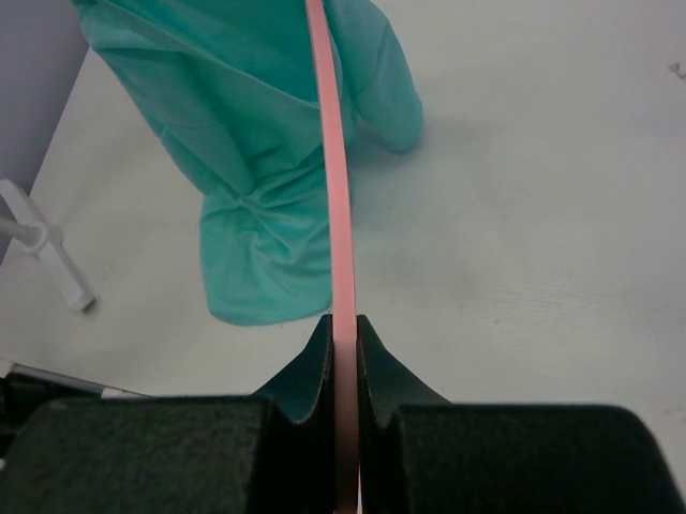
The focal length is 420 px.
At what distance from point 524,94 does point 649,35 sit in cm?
14.4

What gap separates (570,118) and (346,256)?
458 millimetres

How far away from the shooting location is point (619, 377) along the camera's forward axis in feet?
1.253

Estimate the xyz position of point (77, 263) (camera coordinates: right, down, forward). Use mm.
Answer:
(-441, 0, 672)

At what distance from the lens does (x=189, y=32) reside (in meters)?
0.329

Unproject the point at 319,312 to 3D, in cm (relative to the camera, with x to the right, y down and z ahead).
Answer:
(-3.7, 5.7, 50.0)

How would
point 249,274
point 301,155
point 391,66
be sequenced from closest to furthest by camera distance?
point 391,66
point 301,155
point 249,274

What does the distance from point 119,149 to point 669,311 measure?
0.813m

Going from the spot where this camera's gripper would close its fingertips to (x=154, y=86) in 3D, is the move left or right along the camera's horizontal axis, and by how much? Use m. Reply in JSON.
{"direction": "left", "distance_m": 0.165}

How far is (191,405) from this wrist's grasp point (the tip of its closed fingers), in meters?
0.117

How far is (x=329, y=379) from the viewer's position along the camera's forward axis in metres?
0.099

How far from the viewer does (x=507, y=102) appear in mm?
506

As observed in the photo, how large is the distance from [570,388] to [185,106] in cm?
44.2

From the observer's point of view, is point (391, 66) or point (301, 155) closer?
point (391, 66)

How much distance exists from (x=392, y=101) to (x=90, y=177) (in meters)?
0.581

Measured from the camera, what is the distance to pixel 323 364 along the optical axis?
10.3 centimetres

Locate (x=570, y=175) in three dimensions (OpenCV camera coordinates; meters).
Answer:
(0.238, -0.096, 0.454)

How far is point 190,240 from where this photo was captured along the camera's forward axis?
1.990ft

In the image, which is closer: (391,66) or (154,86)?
(154,86)

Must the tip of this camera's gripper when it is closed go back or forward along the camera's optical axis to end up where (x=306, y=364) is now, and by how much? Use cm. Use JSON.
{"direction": "back", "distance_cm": 4.6}

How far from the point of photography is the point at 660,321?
385 millimetres

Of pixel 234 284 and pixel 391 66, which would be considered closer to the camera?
pixel 391 66

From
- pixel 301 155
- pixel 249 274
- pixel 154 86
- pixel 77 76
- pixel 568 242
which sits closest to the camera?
pixel 154 86

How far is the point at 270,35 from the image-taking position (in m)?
0.355

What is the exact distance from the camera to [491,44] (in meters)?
0.539

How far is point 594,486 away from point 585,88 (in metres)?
0.559

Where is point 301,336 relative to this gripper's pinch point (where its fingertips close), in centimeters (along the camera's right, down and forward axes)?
(-5.8, 6.9, 35.1)
